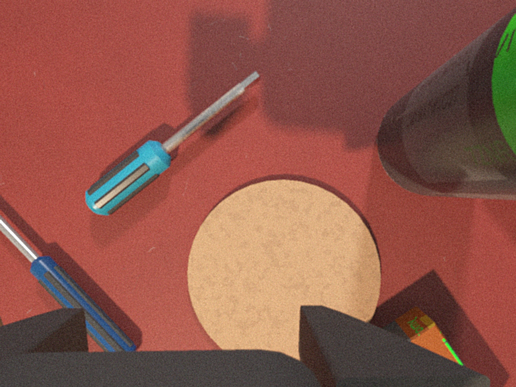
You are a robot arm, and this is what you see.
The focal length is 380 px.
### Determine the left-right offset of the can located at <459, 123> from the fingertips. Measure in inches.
right 3in

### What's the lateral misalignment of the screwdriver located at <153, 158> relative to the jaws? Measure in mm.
left 29mm

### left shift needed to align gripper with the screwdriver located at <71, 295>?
yep

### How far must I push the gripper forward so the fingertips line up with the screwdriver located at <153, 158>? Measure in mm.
roughly 86mm

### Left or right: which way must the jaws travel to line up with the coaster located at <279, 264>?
right

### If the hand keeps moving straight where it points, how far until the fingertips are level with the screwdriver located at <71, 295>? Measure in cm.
roughly 8cm

